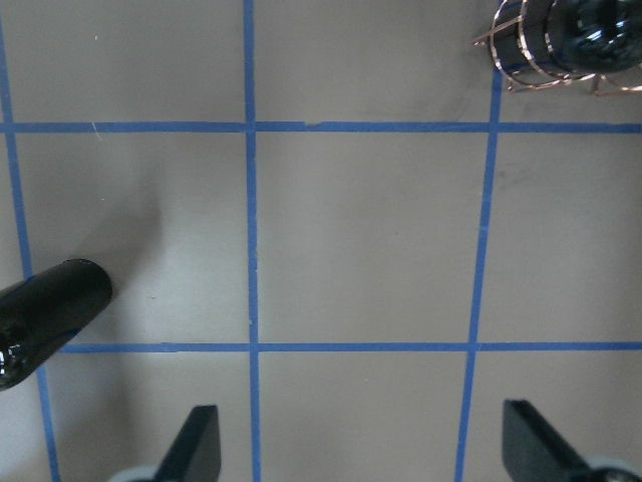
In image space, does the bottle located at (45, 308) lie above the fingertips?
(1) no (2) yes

(2)

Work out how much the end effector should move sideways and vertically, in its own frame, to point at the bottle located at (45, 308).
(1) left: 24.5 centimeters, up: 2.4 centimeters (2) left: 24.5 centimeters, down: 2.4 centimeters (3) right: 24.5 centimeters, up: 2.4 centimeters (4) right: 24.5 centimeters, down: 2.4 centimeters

(2)

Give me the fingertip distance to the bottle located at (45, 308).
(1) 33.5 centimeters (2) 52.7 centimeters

(1)

